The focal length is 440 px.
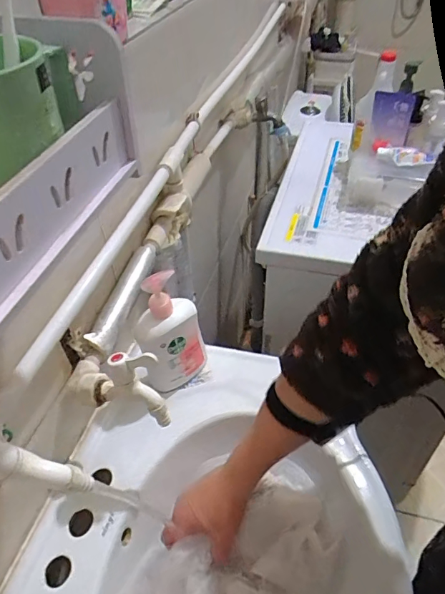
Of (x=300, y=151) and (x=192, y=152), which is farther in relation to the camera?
(x=300, y=151)

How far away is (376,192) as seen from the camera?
0.879 metres

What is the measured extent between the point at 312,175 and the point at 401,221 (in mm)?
677

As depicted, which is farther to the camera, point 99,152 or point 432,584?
point 432,584

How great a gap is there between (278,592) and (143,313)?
0.392 metres

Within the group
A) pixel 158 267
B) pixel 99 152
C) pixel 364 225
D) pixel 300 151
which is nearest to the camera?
pixel 99 152

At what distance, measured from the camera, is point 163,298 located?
594 millimetres

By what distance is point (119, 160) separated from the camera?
352 millimetres

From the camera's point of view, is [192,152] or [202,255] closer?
[192,152]

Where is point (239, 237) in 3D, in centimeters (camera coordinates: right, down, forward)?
(5.4, -19.0, 142.4)

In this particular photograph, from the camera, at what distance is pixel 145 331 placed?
23.64 inches

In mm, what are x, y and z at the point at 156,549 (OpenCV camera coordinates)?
(-88, 338, 592)

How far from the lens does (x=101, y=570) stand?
0.508 meters

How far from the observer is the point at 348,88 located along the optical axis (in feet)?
4.921

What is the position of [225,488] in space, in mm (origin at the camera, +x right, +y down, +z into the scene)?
(4, 227, 526)

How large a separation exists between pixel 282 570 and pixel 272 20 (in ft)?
5.171

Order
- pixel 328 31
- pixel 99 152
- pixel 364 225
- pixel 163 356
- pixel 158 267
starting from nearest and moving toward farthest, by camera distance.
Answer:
pixel 99 152 < pixel 163 356 < pixel 158 267 < pixel 364 225 < pixel 328 31

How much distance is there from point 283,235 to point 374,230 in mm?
169

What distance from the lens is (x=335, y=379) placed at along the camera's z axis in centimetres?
43.2

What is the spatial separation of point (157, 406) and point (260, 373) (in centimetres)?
20.1

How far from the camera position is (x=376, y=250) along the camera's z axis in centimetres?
38.6

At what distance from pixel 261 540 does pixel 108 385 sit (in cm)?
27.7

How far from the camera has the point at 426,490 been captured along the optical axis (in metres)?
1.322
